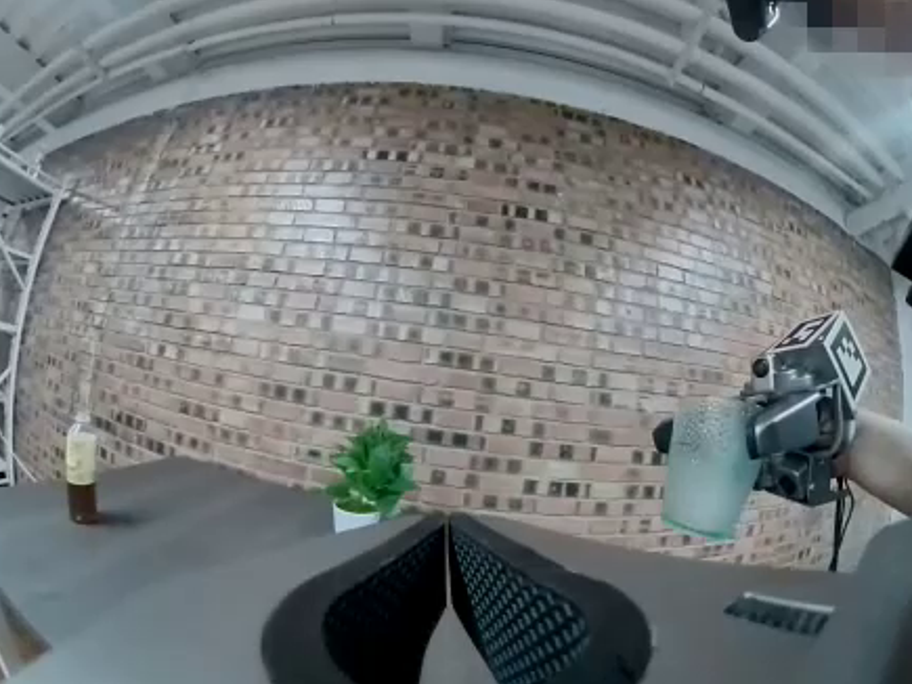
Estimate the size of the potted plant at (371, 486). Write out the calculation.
Real size ~ 19.4 cm
Opposite edges: (361, 432), (379, 521)
Size in the image = sqrt((379 - 361)**2 + (521 - 432)**2) = 91 px
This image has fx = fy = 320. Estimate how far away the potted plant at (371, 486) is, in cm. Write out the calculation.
Distance from the camera = focal length * real size / size in the image = 320 * 19.4 / 91 = 68.2 cm
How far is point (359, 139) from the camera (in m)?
1.064
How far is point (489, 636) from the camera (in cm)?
7.5
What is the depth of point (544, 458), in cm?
92.8
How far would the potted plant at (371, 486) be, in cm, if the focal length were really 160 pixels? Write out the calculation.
Distance from the camera = focal length * real size / size in the image = 160 * 19.4 / 91 = 34.1 cm
